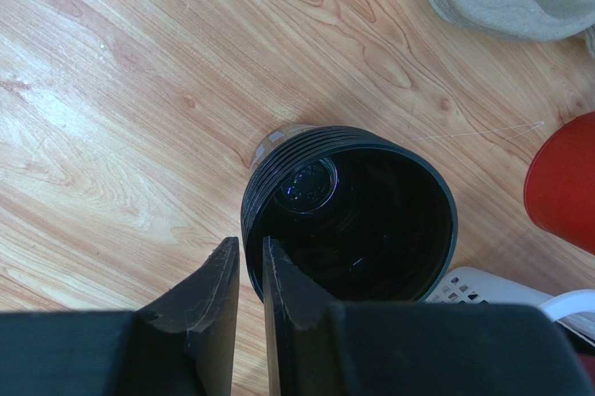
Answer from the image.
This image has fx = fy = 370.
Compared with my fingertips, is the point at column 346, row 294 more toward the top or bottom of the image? Bottom.
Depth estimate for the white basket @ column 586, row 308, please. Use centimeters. Roughly 20.5 cm.
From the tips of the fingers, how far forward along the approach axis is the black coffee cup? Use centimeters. Roughly 5.6 cm.
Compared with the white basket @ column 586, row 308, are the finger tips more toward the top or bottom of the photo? Top.
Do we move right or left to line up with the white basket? Right.
